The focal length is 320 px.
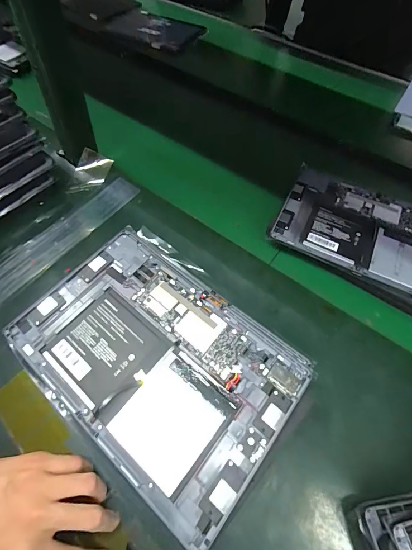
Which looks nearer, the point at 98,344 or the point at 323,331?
the point at 98,344

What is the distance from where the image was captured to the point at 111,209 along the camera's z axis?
503 millimetres

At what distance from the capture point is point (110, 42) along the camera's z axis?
0.810m

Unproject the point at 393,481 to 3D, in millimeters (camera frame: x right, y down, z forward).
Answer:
(189, 205, 354)

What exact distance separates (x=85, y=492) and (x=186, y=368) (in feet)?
0.429

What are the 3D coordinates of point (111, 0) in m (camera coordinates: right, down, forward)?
(-0.344, -1.004, 1.062)

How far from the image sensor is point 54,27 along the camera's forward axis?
77.6 centimetres

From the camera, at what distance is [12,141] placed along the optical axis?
1.328 ft

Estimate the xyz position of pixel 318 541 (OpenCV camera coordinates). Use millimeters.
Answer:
(105, 248, 334)

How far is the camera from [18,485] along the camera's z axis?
27.4 cm

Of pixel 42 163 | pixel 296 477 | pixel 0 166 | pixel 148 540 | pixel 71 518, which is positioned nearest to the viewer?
pixel 71 518

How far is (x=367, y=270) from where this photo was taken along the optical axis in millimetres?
449

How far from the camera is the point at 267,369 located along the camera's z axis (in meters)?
0.313

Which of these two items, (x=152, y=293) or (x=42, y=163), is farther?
(x=42, y=163)

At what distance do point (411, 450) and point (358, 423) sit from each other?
5.4 centimetres

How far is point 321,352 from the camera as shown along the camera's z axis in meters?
0.411

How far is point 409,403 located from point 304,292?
16.5cm

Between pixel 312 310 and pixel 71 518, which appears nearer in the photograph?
pixel 71 518

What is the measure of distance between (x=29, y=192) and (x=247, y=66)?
28.09 inches

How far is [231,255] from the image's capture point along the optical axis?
0.463 m

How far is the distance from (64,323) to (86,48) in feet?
2.760

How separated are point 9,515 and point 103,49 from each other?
980mm

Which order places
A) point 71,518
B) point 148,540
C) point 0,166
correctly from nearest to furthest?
point 71,518 → point 148,540 → point 0,166
